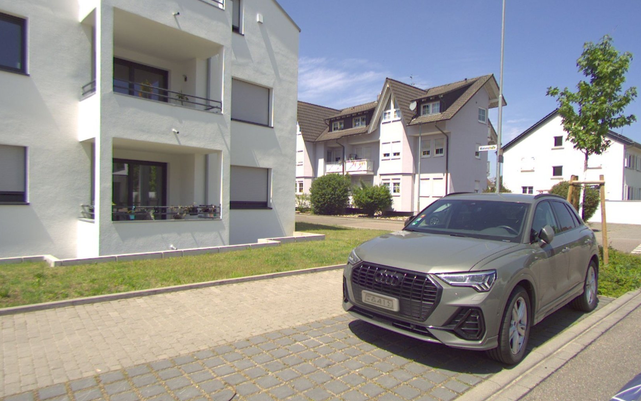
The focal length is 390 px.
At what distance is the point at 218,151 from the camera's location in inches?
437

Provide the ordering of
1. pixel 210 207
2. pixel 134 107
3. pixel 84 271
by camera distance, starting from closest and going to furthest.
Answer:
pixel 84 271, pixel 134 107, pixel 210 207

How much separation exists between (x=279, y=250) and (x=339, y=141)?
26.7m

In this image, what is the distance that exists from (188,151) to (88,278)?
19.9 feet

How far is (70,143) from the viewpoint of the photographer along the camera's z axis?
9.52 metres

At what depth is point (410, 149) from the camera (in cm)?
3017

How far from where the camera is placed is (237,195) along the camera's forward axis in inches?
528

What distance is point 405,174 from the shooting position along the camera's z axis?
30.3 metres

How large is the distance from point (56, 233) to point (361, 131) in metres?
26.0

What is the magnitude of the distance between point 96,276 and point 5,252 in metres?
3.85

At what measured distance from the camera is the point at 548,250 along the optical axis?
4281 millimetres

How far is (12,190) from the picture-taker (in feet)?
29.1

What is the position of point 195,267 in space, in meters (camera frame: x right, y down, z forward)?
(-2.48, 1.27, 7.64)

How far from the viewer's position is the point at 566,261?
457 centimetres

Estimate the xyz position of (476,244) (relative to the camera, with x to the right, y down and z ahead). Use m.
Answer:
(1.55, 0.42, 3.88)

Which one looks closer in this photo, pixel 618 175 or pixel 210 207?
pixel 210 207

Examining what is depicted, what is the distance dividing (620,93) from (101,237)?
1106 cm

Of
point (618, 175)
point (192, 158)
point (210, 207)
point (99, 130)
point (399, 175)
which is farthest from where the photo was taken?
point (618, 175)

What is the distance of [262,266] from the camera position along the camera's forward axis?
7.72m

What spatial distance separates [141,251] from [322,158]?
28369 millimetres

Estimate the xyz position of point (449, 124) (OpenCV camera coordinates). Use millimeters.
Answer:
(9152, -5230, 27897)

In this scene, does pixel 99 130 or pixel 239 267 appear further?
pixel 99 130

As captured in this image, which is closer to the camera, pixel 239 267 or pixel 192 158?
pixel 239 267
